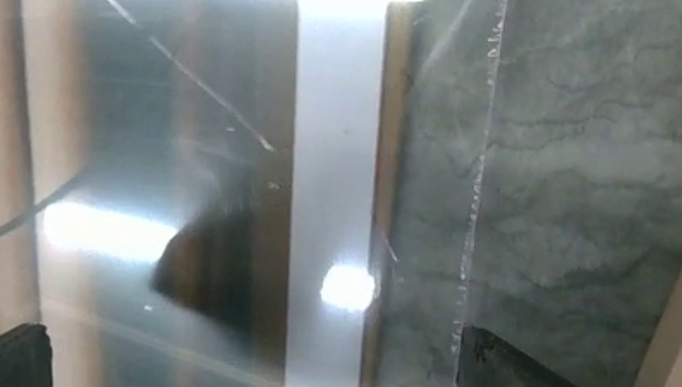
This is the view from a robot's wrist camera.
Question: Estimate the true distance between pixel <97, 301> and pixel <610, 129>. Use m. Roughly is fine.
Answer: 0.12 m

Question: What's the range from the camera to pixel <97, 301> in m? Roughly is fine.
Answer: 0.17 m

Question: Let me know the depth of pixel <296, 88>. Use m. Roughly is fine.
Answer: 0.15 m

Question: Please tell me the depth of pixel <145, 179> as seen from the camera. Use m. Roughly is fine.
Answer: 0.16 m

Question: Q: distance between pixel <97, 270> and pixel <145, 179> in m? Roughly is fine.
Answer: 0.03 m

Question: Estimate the true distance between pixel <342, 208> and pixel <12, 269>. Use m. Roughly is fine.
Answer: 0.09 m

Question: What's the depth of pixel <12, 269> in this frame in m? Roughly is fine.
Answer: 0.18 m

Question: Pixel <97, 270> is how far from the camera in m? Roughly is fine.
Answer: 0.17 m

